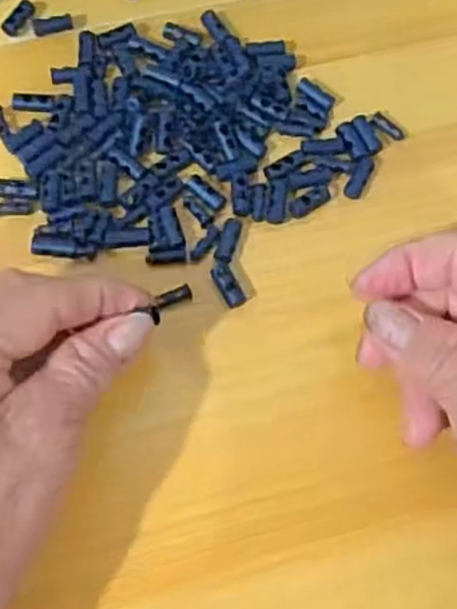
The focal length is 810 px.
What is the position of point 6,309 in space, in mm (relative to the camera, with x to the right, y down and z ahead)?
(-70, 1, 255)

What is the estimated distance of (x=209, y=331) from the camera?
1.047 ft

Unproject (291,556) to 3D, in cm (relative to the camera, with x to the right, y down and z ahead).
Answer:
(2.2, 8.9, 29.7)

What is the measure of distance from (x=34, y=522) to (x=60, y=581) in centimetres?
6.1

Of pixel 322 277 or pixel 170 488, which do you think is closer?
pixel 170 488

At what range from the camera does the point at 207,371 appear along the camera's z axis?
0.32 m

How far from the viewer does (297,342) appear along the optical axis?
32.1 cm

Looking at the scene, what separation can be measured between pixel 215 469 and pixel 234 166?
0.13 meters

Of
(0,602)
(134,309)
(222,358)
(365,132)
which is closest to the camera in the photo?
(0,602)

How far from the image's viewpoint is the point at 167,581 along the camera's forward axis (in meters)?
0.29

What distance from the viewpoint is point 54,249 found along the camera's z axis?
12.69 inches

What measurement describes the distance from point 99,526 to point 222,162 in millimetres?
154

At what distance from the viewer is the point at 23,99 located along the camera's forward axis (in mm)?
346

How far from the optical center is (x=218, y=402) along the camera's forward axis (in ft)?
1.02

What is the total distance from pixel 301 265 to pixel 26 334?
4.89 inches

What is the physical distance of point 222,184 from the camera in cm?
34.0

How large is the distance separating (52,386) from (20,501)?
3.7 cm

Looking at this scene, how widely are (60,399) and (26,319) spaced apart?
2.8 centimetres

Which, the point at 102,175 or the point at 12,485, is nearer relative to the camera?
the point at 12,485

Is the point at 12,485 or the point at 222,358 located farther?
the point at 222,358

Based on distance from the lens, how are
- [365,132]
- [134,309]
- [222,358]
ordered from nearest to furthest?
[134,309], [222,358], [365,132]

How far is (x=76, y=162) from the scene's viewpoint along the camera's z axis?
337 mm

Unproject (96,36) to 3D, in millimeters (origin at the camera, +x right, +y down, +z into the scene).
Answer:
(-60, -122, 362)
